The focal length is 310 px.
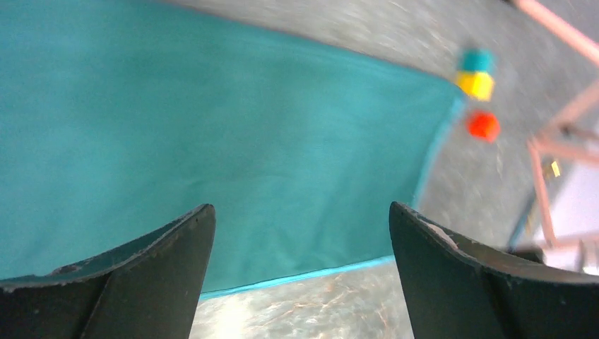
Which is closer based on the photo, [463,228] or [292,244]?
[292,244]

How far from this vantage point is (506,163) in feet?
1.71

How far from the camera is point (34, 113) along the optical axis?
174mm

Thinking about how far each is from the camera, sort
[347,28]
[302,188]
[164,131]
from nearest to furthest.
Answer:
[164,131], [347,28], [302,188]

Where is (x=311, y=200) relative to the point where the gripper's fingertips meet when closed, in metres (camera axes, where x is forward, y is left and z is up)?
(0.160, -0.010, -0.012)

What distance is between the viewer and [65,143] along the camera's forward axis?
186 mm

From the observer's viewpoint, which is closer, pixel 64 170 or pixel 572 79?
pixel 64 170

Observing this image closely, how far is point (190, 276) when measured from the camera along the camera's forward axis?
0.12 metres

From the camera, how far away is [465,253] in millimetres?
84

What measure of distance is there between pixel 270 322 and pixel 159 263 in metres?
0.29

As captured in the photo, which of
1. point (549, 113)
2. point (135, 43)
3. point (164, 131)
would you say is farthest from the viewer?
point (549, 113)

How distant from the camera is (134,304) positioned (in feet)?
0.26

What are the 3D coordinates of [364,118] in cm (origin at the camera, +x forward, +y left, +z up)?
(31.0, -6.1, 5.3)

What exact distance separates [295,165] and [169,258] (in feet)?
0.63

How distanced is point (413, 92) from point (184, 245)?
0.30 m

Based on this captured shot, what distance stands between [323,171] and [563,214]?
740 mm

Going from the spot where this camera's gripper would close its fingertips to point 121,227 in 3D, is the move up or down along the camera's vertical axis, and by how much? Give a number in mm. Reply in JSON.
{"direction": "down", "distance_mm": 23}

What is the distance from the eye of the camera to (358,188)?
34.1 cm

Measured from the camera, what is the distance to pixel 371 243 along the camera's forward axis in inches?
15.31

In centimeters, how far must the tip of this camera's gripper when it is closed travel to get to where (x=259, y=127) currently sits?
12.1

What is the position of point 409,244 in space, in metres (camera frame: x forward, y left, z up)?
(0.118, -0.041, -0.029)

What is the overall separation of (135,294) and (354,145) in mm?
263

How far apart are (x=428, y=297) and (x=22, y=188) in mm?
229

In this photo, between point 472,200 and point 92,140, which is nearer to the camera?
point 92,140

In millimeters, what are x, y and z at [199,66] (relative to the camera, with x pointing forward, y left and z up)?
(212, 73, 72)

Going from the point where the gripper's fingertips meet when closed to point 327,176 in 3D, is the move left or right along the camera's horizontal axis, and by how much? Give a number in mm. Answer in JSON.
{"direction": "right", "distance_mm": 25}

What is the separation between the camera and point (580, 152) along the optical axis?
394mm
